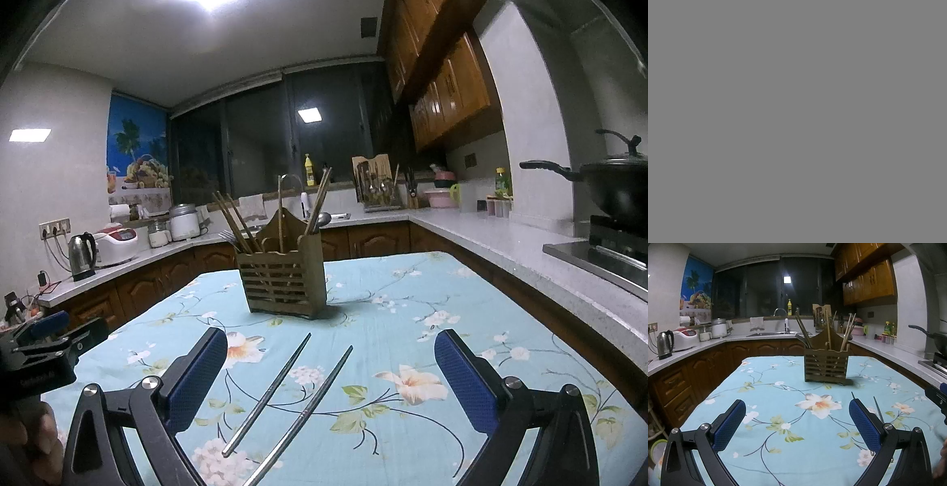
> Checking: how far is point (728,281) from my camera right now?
Around 1724 millimeters.
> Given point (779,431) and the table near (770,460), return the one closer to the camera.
The table near (770,460).
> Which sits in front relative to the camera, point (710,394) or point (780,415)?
Point (780,415).
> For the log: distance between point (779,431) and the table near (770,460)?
Around 70 millimeters.
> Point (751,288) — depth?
Around 1819 millimeters.
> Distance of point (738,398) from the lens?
Around 323 millimeters.
